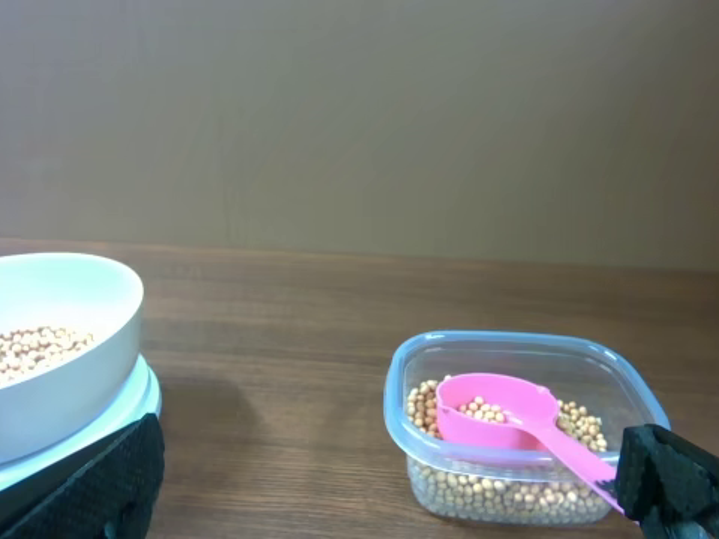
1. Figure out whether point (152, 481) or point (586, 71) is nearer the camera.
That's point (152, 481).
2. depth from camera for point (285, 265)
Roughly is fine.
Close to 60 centimetres.
3. Of point (463, 87) and point (47, 412), is the latter farther from the camera? Answer yes or no.
No
